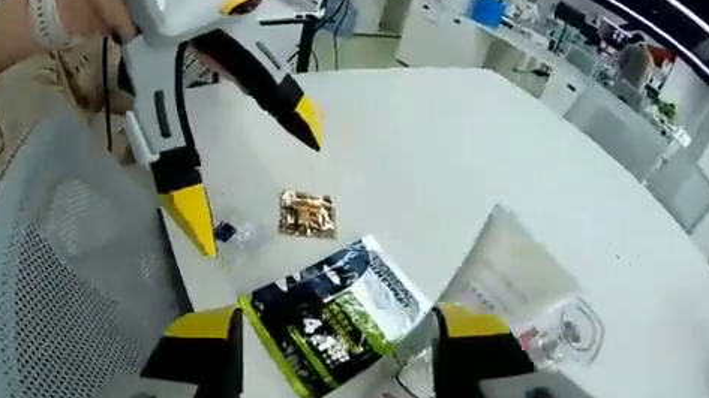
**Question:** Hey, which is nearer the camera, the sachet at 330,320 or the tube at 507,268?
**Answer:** tube

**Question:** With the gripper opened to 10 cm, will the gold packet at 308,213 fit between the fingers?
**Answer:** yes

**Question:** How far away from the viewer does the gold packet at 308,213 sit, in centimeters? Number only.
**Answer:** 35.8

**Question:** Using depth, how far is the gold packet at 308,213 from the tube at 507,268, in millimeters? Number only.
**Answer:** 256

